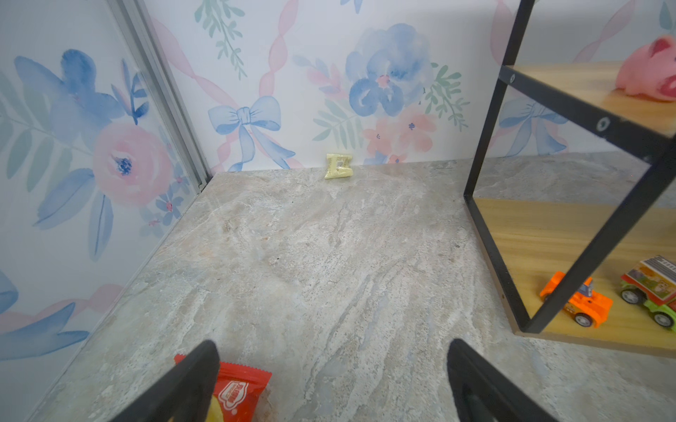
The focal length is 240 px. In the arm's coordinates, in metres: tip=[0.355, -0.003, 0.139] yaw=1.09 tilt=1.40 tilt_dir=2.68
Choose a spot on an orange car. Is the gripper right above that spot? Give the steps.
Orange car: at (578, 306)
Spot straight below the gripper: below the picture
Gap right in the picture ≈ 0.212 m
Gap up in the picture ≈ 0.076 m
Picture right, in the arm's axes = (cos(yaw), sin(yaw)) = (cos(1.09), sin(1.09)) = (0.462, 0.887)
Picture up, in the arm's axes = (-sin(yaw), cos(yaw)) = (-0.887, 0.462)
Move = gap right × picture right + gap up × picture up = 0.212 × (0.462, 0.887) + 0.076 × (-0.887, 0.462) = (0.031, 0.223) m
New position = tip + move = (0.355, -0.003) + (0.031, 0.223) = (0.386, 0.220) m
Length of the move = √(0.031² + 0.223²) = 0.225 m
Lined up (within 0.02 m)? 0.225 ≥ 0.02, so no
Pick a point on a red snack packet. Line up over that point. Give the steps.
Red snack packet: at (242, 391)
Spot straight below the gripper: below the picture
Gap right in the picture ≈ -0.072 m
Gap up in the picture ≈ 0.022 m
Picture right, in the arm's axes = (cos(yaw), sin(yaw)) = (cos(1.09), sin(1.09)) = (0.462, 0.887)
Picture up, in the arm's axes = (-sin(yaw), cos(yaw)) = (-0.887, 0.462)
Move = gap right × picture right + gap up × picture up = -0.072 × (0.462, 0.887) + 0.022 × (-0.887, 0.462) = (-0.053, -0.054) m
New position = tip + move = (0.355, -0.003) + (-0.053, -0.054) = (0.302, -0.057) m
Length of the move = √((-0.053)² + (-0.054)²) = 0.076 m
Lined up to begin with (within 0.02 m)? 0.076 ≥ 0.02, so no
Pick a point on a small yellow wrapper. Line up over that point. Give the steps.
Small yellow wrapper: at (338, 166)
Spot straight below the gripper: below the picture
Gap right in the picture ≈ 0.008 m
Gap up in the picture ≈ 0.370 m
Picture right, in the arm's axes = (cos(yaw), sin(yaw)) = (cos(1.09), sin(1.09)) = (0.462, 0.887)
Picture up, in the arm's axes = (-sin(yaw), cos(yaw)) = (-0.887, 0.462)
Move = gap right × picture right + gap up × picture up = 0.008 × (0.462, 0.887) + 0.370 × (-0.887, 0.462) = (-0.324, 0.178) m
New position = tip + move = (0.355, -0.003) + (-0.324, 0.178) = (0.031, 0.175) m
Length of the move = √((-0.324)² + 0.178²) = 0.370 m
Lined up to begin with (within 0.02 m)? 0.370 ≥ 0.02, so no
